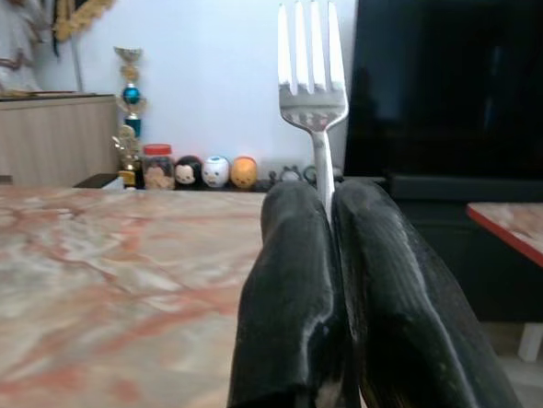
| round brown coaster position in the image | No round brown coaster visible |
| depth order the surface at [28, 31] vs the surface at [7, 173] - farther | The surface at [28, 31] |
